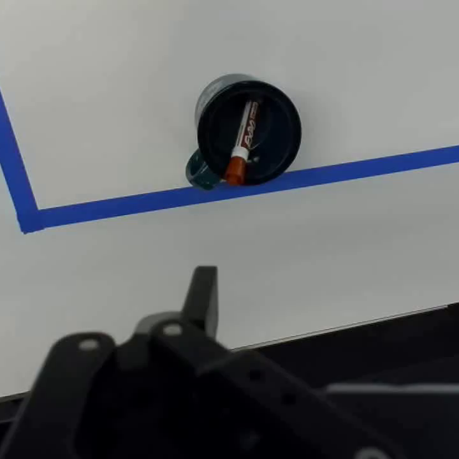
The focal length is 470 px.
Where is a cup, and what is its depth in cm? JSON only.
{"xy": [282, 134], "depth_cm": 48.6}
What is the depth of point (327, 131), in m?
0.573
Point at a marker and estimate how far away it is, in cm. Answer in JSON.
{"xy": [241, 143], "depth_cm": 47.2}
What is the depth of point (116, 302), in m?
0.620
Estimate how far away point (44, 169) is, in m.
0.525
